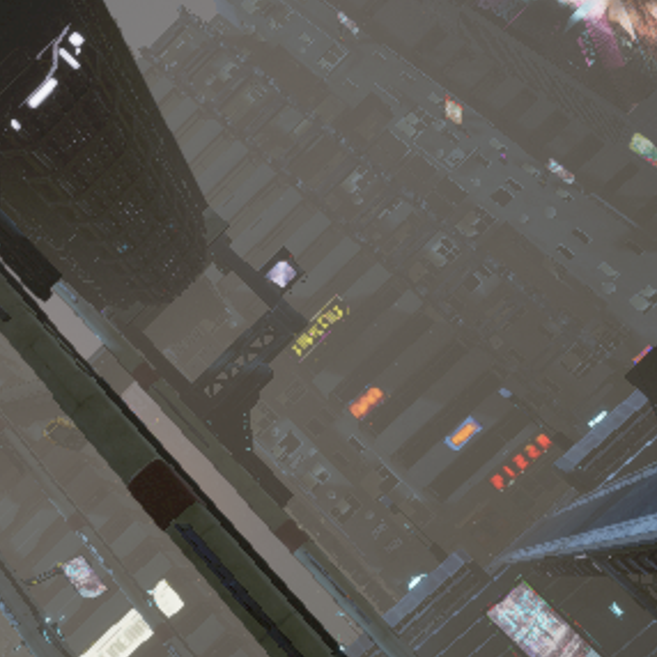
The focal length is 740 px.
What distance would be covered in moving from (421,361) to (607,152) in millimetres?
21377

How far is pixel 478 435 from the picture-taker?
5019 cm

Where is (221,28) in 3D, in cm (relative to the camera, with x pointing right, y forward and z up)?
(-1028, 7014, 2625)

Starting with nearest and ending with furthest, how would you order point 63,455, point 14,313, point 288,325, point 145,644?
point 14,313
point 288,325
point 145,644
point 63,455

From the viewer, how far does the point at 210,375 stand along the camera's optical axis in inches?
1219

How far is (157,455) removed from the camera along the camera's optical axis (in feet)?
43.6

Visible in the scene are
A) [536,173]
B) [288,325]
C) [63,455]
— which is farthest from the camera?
[536,173]

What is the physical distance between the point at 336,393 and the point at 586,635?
21891 mm

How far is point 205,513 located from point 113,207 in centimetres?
1192

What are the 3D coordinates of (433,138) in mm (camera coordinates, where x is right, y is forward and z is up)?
(7025, 60820, 13589)

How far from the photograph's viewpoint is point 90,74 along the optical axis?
1808cm

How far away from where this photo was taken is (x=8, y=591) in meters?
27.4

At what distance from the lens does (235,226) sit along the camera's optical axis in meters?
57.2

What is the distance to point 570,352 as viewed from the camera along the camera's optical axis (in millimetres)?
55582

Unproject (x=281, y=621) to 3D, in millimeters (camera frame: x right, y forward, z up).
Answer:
(-778, 11718, -4876)

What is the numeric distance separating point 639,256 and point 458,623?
30.3m

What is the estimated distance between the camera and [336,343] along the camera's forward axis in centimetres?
5347

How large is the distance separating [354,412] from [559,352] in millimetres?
13619

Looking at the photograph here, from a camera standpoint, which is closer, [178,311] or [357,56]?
[178,311]

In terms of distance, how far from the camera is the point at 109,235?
2256 centimetres

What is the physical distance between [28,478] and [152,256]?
36.6 meters

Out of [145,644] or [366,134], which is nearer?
[145,644]

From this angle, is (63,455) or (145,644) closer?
(145,644)
